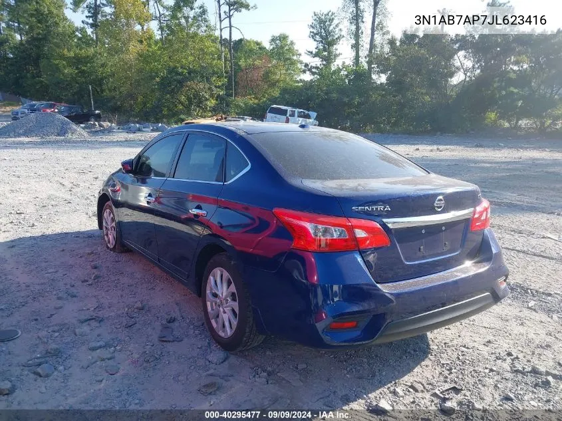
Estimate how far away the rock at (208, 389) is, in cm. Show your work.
Edges: (197, 390), (219, 383)
True size ≈ 14.7 cm
Size in the image = sqrt((219 - 197)^2 + (390 - 383)^2) = 23 px
Focal length ≈ 470 px
Depth = focal length * true size / size in the image = 470 * 14.7 / 23 = 300.4 cm
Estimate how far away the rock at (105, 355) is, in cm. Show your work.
Edges: (97, 356), (114, 353)
True size ≈ 13.1 cm
Size in the image = sqrt((114 - 97)^2 + (356 - 353)^2) = 17 px
Depth = focal length * true size / size in the image = 470 * 13.1 / 17 = 362.2 cm
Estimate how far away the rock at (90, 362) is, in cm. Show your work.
Edges: (82, 368), (95, 358)
True size ≈ 12.2 cm
Size in the image = sqrt((95 - 82)^2 + (368 - 358)^2) = 16 px
Depth = focal length * true size / size in the image = 470 * 12.2 / 16 = 358.4 cm
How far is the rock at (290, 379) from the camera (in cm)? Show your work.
Edges: (279, 372), (300, 386)
True size ≈ 17.1 cm
Size in the image = sqrt((300 - 279)^2 + (386 - 372)^2) = 25 px
Depth = focal length * true size / size in the image = 470 * 17.1 / 25 = 321.5 cm
